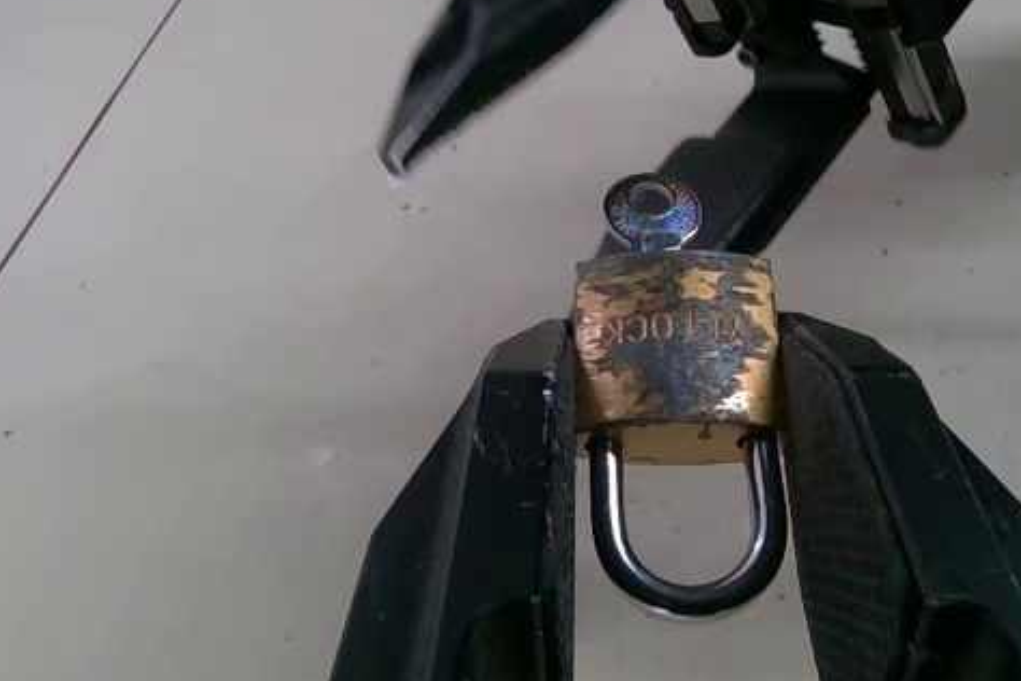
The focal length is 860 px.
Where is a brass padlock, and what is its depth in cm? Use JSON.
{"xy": [677, 384], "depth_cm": 9.1}
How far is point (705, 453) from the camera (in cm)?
9.8
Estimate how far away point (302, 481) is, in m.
0.180
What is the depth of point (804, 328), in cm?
9.2
